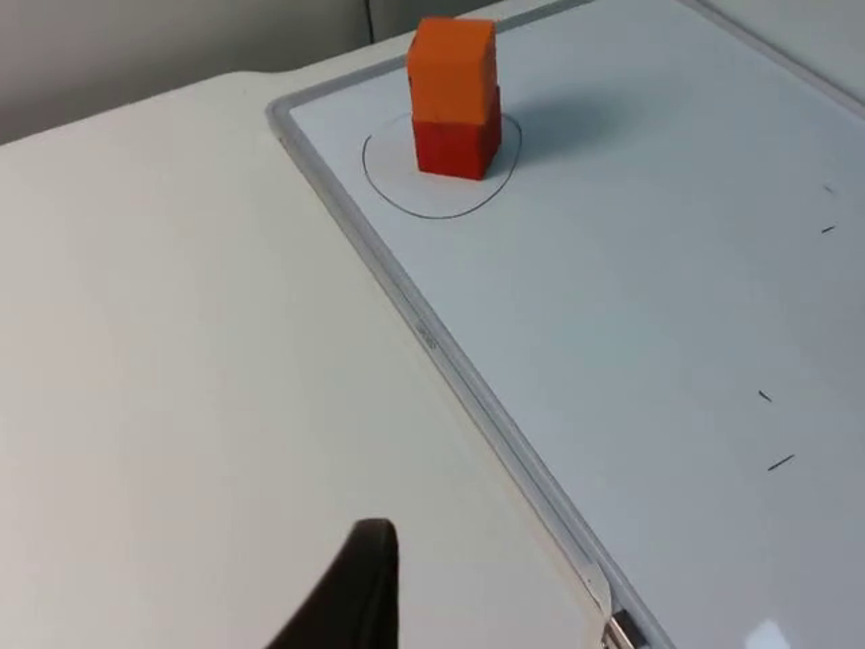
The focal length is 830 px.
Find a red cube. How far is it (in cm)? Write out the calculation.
Position in the image: (454, 146)
Edge pixels: (416, 142), (500, 133)
Apparent size = sqrt((500 - 416)^2 + (142 - 133)^2) = 84 px
Real size ≈ 6.3 cm
Distance = focal length * real size / apparent size = 830 * 6.3 / 84 = 62.2 cm
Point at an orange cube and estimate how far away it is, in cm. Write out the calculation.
Position in the image: (454, 68)
Edge pixels: (407, 70), (495, 70)
Apparent size = 495 - 407 = 88 px
Real size ≈ 5.8 cm
Distance = focal length * real size / apparent size = 830 * 5.8 / 88 = 54.7 cm
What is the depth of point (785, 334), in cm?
49.2
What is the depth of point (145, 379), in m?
0.517
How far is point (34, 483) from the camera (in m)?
0.473
